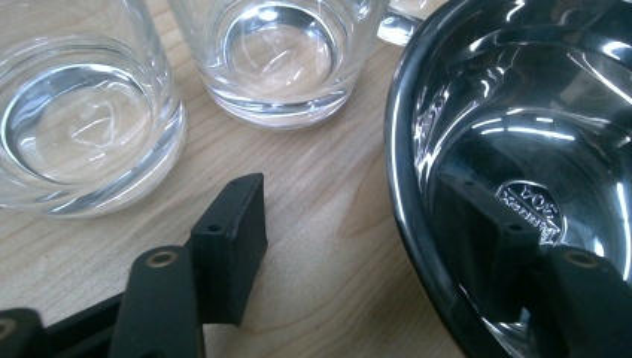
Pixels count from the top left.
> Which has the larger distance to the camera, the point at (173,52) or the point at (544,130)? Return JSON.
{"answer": "point at (173,52)"}
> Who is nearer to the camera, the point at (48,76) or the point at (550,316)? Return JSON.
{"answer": "point at (550,316)"}
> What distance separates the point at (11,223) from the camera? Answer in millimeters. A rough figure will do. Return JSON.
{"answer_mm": 100}
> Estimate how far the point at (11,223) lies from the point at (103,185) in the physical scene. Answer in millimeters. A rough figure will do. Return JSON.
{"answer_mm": 34}
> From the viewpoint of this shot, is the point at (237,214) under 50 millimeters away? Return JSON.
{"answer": false}
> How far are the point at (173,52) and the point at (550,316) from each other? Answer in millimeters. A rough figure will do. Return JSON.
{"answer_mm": 146}
